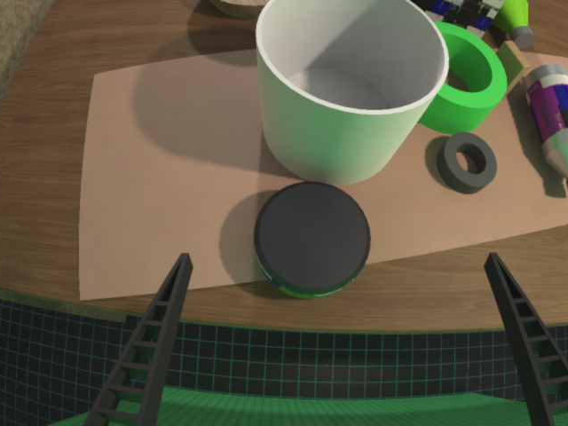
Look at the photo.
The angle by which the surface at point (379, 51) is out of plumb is 2°.
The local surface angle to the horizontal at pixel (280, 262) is 0°.
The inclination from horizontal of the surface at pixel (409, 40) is 88°.
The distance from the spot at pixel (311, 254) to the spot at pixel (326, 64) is 19 centimeters.
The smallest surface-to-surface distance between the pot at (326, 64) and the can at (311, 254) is 1 centimeter.
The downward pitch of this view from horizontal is 71°.
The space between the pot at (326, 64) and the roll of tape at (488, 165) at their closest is 4 centimeters.
